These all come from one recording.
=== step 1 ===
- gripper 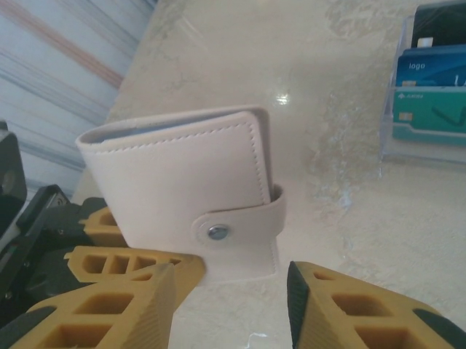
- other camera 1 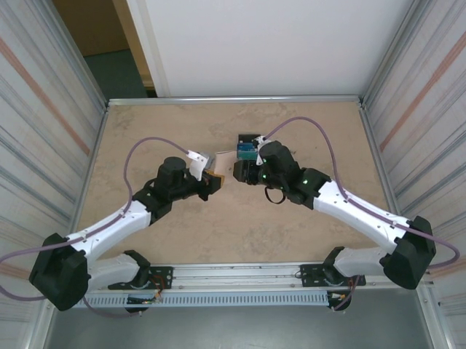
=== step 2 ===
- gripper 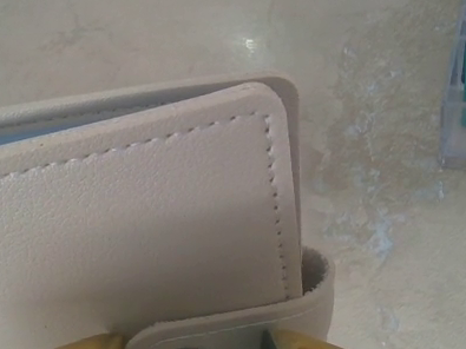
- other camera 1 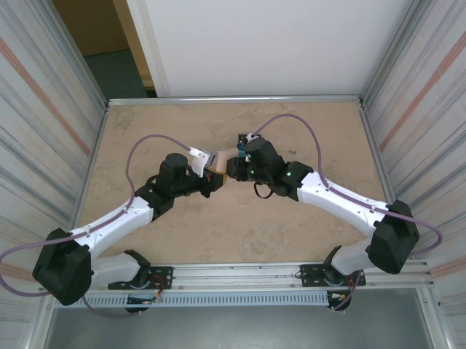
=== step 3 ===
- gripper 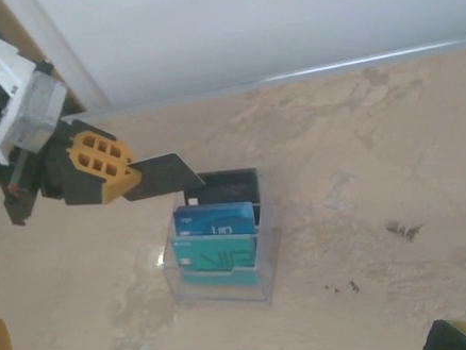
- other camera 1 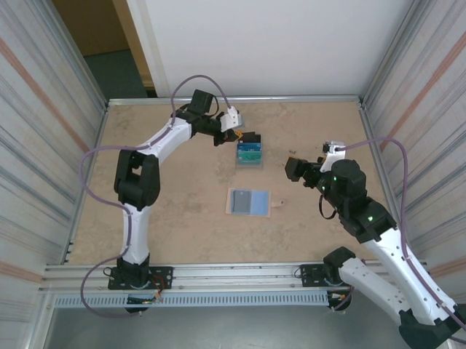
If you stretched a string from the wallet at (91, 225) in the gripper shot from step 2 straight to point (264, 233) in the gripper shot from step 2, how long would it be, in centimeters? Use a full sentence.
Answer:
The vector from the wallet at (91, 225) in the gripper shot from step 2 to point (264, 233) in the gripper shot from step 2 has a length of 2.8cm.
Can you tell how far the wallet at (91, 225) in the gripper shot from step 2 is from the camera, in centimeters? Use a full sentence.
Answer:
Measured from the camera, the wallet at (91, 225) in the gripper shot from step 2 is 7.1cm away.
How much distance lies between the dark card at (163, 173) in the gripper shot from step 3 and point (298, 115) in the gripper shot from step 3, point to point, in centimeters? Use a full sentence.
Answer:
Going straight from the dark card at (163, 173) in the gripper shot from step 3 to point (298, 115) in the gripper shot from step 3 covers 27.2cm.
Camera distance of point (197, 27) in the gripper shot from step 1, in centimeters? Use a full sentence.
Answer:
In camera coordinates, point (197, 27) in the gripper shot from step 1 has a depth of 55.8cm.
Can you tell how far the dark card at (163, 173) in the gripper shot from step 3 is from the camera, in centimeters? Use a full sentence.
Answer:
The dark card at (163, 173) in the gripper shot from step 3 lies at roughly 35.9cm from the camera.
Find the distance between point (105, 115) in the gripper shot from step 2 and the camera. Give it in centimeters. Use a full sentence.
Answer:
The distance from the camera to point (105, 115) in the gripper shot from step 2 comes out to 7.8cm.
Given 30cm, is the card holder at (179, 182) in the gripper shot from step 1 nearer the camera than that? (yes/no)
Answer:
Yes
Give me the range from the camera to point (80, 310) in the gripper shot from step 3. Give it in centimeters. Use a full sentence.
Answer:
Along the camera's viewing axis, point (80, 310) in the gripper shot from step 3 is 47.9cm out.
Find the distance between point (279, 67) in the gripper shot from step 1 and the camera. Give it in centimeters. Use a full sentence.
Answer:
The range from the camera to point (279, 67) in the gripper shot from step 1 is 40.8cm.
